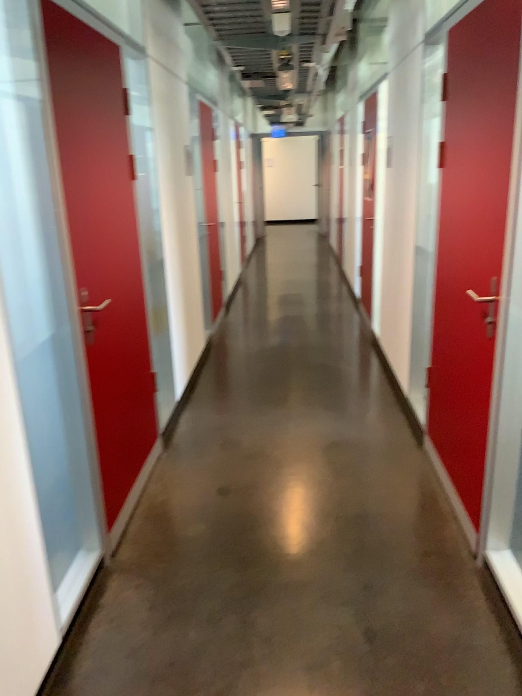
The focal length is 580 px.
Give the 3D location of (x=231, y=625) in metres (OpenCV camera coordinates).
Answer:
(-0.10, 1.01, 2.06)

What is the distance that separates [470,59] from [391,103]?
1971 millimetres

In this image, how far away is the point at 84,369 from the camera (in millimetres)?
2148

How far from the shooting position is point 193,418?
3.81 metres

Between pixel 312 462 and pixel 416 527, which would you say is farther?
pixel 312 462

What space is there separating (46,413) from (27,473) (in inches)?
15.4

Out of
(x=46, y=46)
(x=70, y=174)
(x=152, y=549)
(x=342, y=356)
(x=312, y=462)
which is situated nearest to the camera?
(x=46, y=46)

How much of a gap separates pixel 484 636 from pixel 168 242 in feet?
8.57

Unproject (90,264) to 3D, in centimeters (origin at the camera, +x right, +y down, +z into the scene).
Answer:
(-65, -29, 220)

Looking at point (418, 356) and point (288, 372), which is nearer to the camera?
point (418, 356)

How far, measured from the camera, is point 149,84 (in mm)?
3068

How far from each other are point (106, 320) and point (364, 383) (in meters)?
2.37

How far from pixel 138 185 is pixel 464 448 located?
1973 mm

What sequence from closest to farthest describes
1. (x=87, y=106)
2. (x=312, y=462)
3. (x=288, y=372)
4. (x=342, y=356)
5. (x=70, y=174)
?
(x=70, y=174), (x=87, y=106), (x=312, y=462), (x=288, y=372), (x=342, y=356)

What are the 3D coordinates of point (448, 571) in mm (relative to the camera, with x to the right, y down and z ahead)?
(742, 906, 2281)

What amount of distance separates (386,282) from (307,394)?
112 centimetres

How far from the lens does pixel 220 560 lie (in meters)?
2.41

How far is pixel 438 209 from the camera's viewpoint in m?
2.61

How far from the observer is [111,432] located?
8.09ft

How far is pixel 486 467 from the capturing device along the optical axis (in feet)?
7.52

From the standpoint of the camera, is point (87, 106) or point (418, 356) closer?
point (87, 106)

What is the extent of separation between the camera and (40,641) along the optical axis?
5.65ft

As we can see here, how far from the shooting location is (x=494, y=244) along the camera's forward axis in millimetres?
2205
